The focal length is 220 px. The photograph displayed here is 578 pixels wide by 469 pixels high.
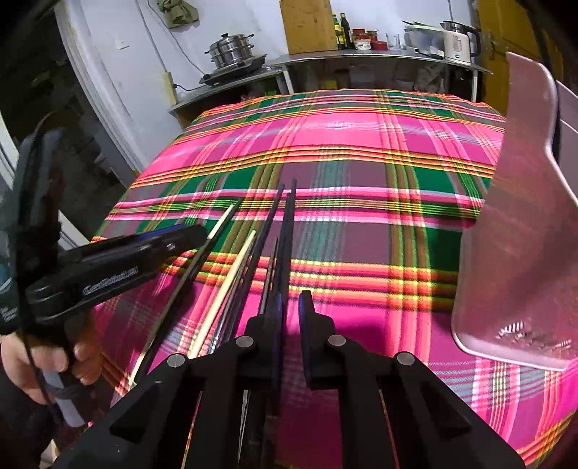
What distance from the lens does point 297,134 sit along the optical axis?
263 mm

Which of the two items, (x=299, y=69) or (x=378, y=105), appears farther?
(x=299, y=69)

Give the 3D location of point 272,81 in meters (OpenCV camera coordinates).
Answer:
(-0.075, -0.830, 0.930)

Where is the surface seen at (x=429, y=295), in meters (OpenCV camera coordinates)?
(0.090, 0.034, 0.117)

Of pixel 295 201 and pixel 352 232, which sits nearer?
pixel 352 232

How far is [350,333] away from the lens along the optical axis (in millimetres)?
118

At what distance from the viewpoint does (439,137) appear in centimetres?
20.8

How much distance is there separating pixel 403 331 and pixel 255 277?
107 mm

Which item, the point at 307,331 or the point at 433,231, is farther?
the point at 433,231

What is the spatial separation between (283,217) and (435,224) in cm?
12.7

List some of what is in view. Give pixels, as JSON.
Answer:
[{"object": "white wall", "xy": [151, 47]}, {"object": "translucent pink plastic tray", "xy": [520, 230]}]

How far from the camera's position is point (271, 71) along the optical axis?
2.765 feet

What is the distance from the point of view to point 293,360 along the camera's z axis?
0.117 meters

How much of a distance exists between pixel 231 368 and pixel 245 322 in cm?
7.9

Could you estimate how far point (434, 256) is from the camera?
13.1cm

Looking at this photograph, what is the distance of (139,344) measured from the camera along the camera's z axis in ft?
0.482

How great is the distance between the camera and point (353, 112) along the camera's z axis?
11.11 inches

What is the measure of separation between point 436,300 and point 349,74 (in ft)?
4.674
